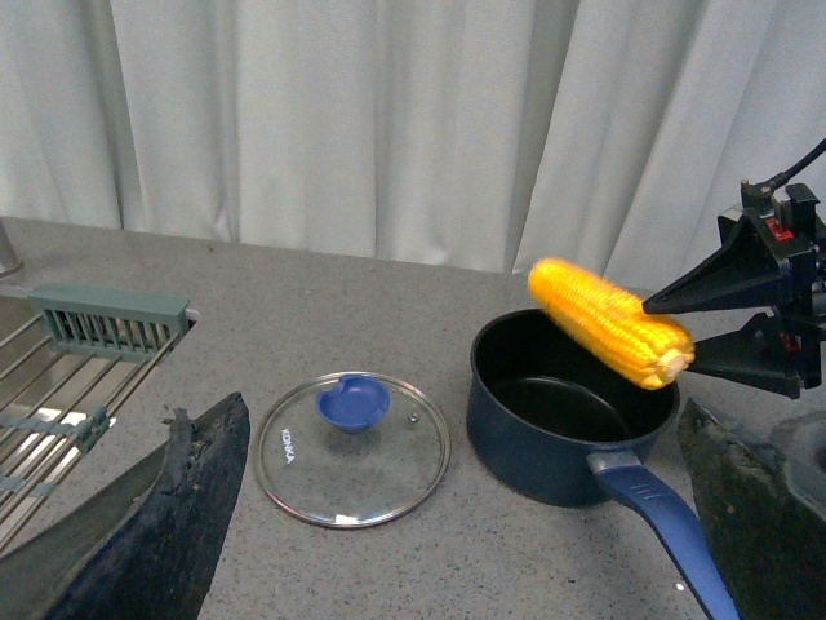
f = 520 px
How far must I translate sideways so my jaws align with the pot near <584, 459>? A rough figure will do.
From here, 11 centimeters right.
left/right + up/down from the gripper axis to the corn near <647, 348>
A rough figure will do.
It's 13 centimeters right and 11 centimeters down.
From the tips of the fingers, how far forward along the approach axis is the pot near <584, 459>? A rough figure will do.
I'd say 19 centimeters.
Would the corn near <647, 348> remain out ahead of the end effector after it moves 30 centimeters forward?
No
